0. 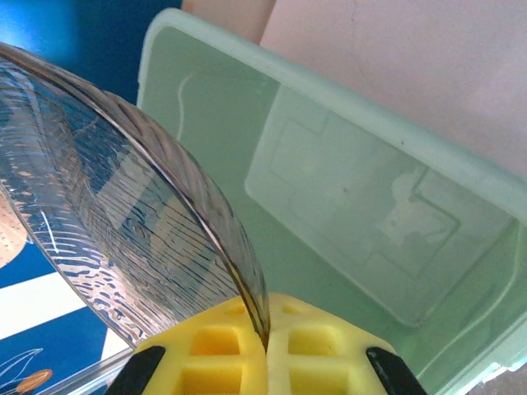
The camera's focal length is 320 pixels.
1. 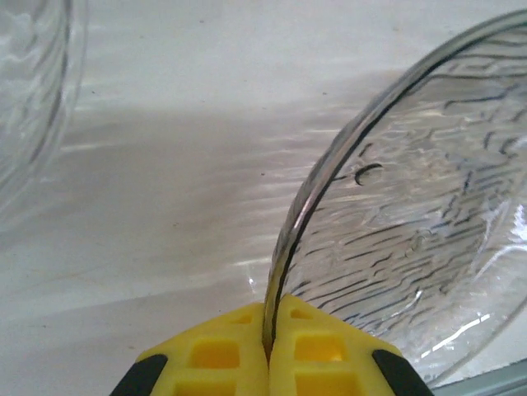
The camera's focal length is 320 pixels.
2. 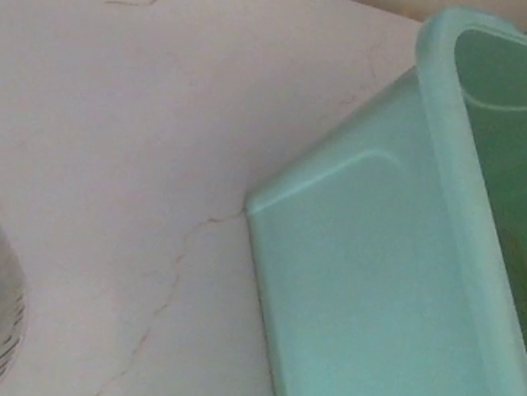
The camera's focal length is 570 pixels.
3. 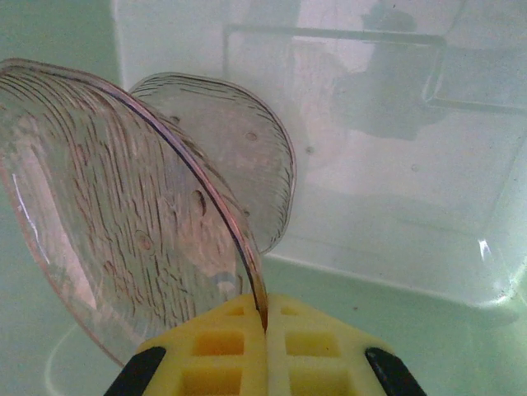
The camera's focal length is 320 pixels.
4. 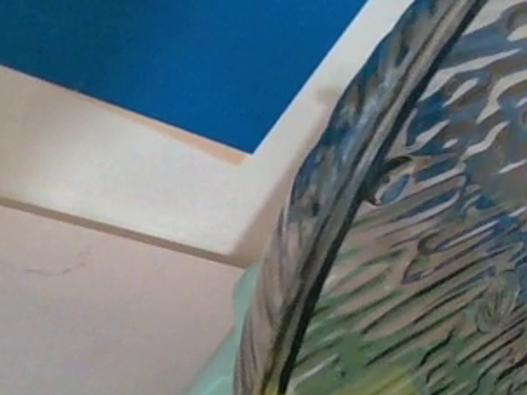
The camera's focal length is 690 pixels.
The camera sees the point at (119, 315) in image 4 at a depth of 57.2 cm.
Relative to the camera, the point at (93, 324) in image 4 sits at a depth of 55.0 cm.
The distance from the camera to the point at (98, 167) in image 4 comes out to 59.5 cm.
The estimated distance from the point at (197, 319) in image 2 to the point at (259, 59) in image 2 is 22.5 cm.
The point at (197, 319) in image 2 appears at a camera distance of 36.2 cm.
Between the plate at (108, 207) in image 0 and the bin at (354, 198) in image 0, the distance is 31.8 cm.
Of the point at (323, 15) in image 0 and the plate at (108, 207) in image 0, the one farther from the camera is the point at (323, 15) in image 0.
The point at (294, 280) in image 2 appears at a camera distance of 36.4 cm.
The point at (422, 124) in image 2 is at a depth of 27.5 cm.
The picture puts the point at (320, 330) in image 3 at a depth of 7.2 cm.
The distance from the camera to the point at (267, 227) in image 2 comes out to 39.1 cm.
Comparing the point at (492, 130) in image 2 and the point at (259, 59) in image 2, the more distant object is the point at (259, 59) in image 2.
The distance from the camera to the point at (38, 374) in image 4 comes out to 48.9 cm.
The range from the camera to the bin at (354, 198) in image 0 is 39.8 cm.
